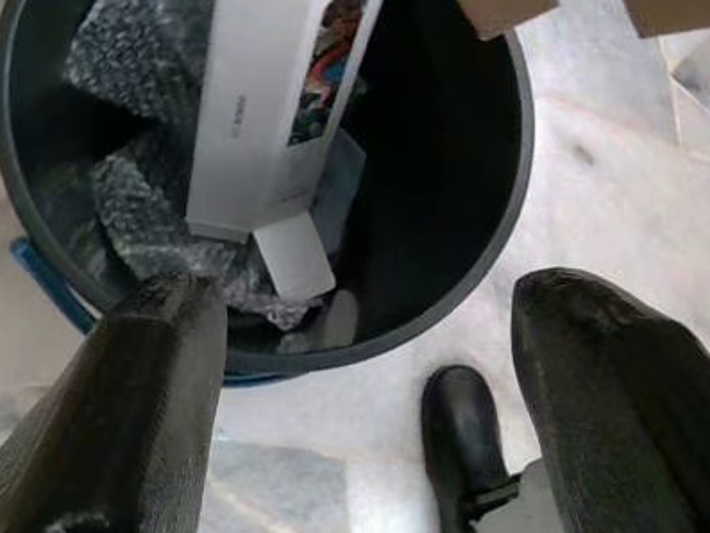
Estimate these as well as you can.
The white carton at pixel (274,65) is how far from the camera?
Approximately 0.436 m.
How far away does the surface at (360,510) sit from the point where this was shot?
Approximately 0.628 m.
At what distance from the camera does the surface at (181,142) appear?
Approximately 0.534 m.
